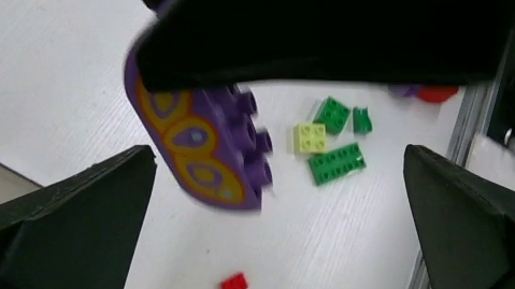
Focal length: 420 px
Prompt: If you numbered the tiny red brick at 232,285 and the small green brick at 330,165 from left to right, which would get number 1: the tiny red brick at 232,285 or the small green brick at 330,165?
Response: the tiny red brick

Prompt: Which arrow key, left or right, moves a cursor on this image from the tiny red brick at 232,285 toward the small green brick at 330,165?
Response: right

